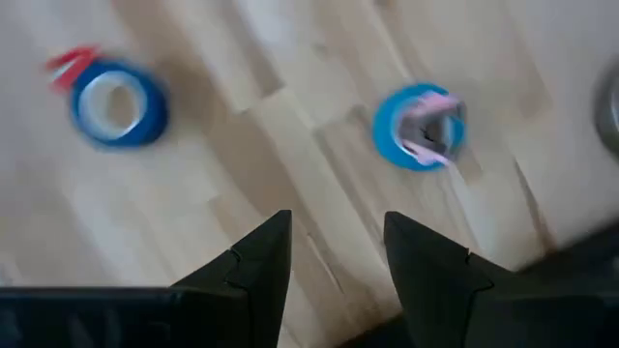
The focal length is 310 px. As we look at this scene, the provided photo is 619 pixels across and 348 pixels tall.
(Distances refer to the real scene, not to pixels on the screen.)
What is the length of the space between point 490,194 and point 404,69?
0.414ft

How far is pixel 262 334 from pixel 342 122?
0.676 feet

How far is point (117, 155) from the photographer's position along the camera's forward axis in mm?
259

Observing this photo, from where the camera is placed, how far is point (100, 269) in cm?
26.7

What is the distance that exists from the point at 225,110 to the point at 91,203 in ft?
0.46

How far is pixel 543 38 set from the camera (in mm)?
249

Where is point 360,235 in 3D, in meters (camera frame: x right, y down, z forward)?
(0.041, 0.049, 0.263)

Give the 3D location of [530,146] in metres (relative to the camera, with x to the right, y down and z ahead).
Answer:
(0.181, -0.026, 0.256)

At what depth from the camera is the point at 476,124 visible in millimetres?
255

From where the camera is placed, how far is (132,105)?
9.52 inches

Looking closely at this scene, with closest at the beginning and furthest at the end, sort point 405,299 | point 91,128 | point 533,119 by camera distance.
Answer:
1. point 405,299
2. point 91,128
3. point 533,119

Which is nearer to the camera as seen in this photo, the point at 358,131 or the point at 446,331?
the point at 446,331

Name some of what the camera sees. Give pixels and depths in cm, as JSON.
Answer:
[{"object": "blue tape roll", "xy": [118, 102], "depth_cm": 23.9}, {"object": "teal roll", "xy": [419, 126], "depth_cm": 22.6}]

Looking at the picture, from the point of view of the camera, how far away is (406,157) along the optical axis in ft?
0.75

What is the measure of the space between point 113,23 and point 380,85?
0.725ft

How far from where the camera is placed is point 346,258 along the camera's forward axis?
10.40 inches

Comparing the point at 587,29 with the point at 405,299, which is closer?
the point at 405,299

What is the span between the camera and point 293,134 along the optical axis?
0.841ft
